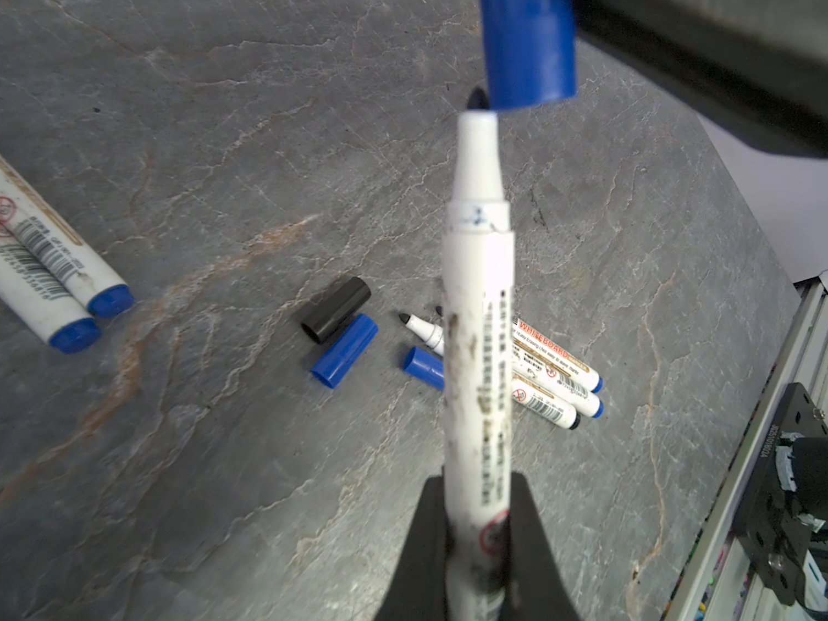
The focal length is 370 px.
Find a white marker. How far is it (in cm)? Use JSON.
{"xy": [26, 216], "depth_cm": 13.3}
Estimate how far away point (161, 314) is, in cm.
15.4
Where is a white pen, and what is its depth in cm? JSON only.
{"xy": [476, 237], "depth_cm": 6.1}
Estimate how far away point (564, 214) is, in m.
0.29
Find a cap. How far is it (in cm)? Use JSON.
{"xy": [330, 315], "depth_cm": 17.4}
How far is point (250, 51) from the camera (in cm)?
20.6
